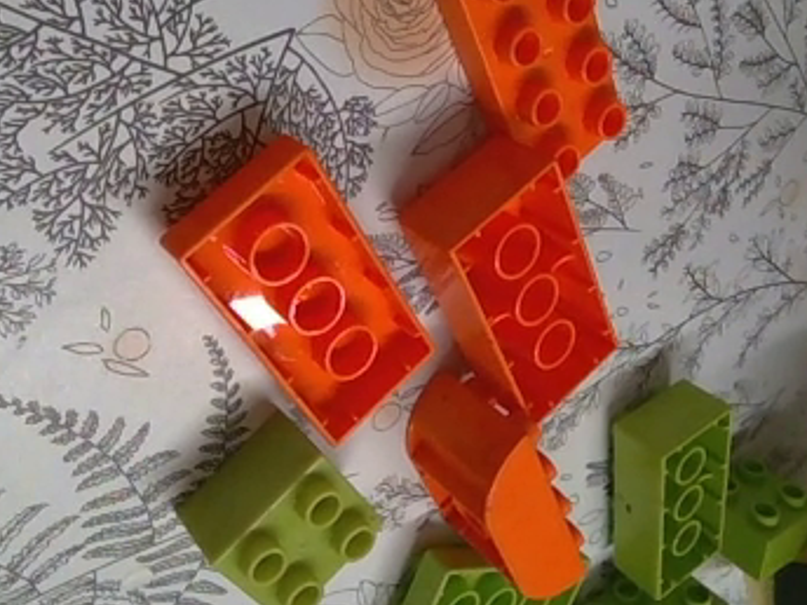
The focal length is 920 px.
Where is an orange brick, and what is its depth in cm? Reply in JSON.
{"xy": [273, 245], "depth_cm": 17.8}
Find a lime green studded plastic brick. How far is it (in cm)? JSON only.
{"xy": [277, 521], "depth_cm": 18.9}
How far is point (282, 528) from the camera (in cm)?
19.0
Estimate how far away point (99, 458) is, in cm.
18.2
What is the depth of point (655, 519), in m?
0.275
